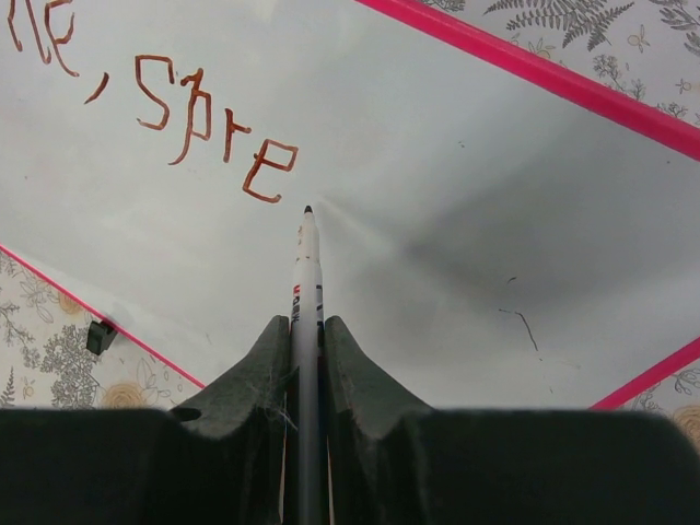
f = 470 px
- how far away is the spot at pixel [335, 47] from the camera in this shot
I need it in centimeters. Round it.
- Roughly 16 centimeters from the viewpoint.
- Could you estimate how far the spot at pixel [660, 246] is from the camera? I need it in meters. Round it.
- I'd say 0.15 meters.
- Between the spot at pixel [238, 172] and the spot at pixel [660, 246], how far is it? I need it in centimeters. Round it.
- ~16 centimeters
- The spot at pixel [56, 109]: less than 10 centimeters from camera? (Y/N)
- N
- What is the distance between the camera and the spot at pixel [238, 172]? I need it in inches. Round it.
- Depth: 8 inches.
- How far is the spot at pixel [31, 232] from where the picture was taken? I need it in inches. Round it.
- The camera is 13 inches from the spot at pixel [31, 232].
